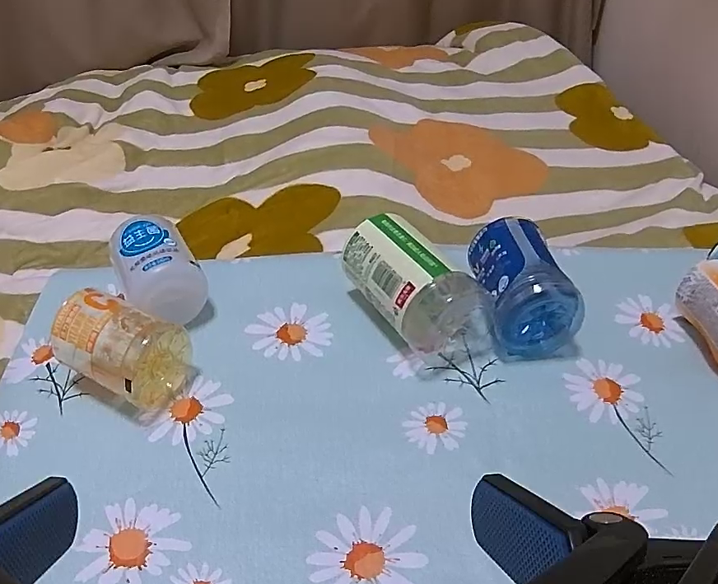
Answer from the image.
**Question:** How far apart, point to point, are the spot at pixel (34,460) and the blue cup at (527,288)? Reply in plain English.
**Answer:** Roughly 13.6 inches in a straight line.

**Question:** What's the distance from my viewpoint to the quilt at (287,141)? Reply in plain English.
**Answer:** 39.1 inches from the camera.

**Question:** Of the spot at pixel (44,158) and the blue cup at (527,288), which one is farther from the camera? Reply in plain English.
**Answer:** I think the spot at pixel (44,158).

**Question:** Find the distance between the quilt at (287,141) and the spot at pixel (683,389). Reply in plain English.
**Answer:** My estimate is 29.8 inches.

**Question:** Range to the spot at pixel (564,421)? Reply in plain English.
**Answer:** Looks like 15.1 inches.

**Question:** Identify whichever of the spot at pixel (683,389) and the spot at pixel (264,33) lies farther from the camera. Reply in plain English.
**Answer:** Probably the spot at pixel (264,33).

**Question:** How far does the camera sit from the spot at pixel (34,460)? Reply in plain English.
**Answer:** Estimated at 13.6 inches.

